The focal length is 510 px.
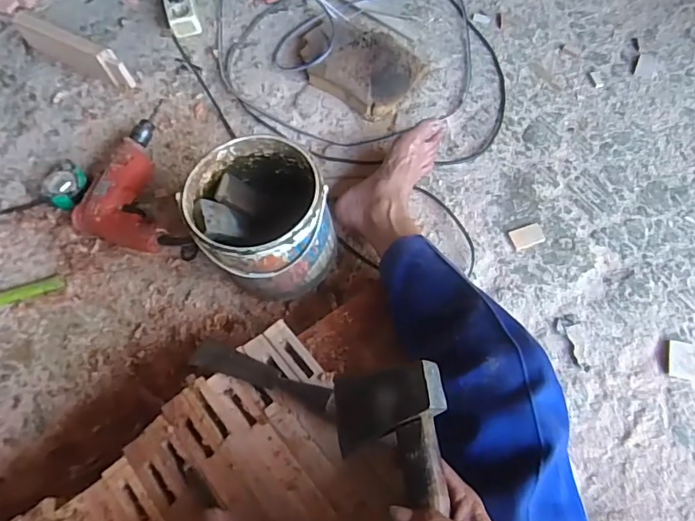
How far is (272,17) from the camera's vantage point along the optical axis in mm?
1087

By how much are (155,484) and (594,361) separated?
0.599 meters

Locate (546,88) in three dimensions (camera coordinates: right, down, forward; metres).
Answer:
(0.393, -0.338, 0.959)

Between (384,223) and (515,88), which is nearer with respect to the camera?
(384,223)

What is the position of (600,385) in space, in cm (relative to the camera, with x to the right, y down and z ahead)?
(37.1, 18.4, 71.3)

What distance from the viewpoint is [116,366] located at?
2.651ft

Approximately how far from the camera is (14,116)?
40.38 inches

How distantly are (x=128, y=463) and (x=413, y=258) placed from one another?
41.2cm

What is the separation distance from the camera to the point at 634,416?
27.10 inches

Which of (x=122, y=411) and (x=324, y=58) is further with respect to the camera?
(x=324, y=58)

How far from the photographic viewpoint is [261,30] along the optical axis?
3.526 feet

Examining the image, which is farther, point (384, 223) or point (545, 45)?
point (545, 45)

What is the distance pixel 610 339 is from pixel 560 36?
65.1 cm

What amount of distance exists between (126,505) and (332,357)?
0.278 meters

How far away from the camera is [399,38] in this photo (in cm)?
103.5

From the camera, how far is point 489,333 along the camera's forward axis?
0.545 meters

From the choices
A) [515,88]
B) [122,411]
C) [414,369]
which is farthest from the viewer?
[515,88]

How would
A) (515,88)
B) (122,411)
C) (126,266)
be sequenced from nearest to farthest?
(122,411), (126,266), (515,88)

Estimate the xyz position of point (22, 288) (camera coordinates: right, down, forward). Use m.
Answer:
(-0.491, 0.042, 0.863)

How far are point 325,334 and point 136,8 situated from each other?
0.857 meters

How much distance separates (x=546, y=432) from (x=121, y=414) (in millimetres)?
595

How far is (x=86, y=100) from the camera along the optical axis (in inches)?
39.97

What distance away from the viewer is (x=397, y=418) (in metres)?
0.470
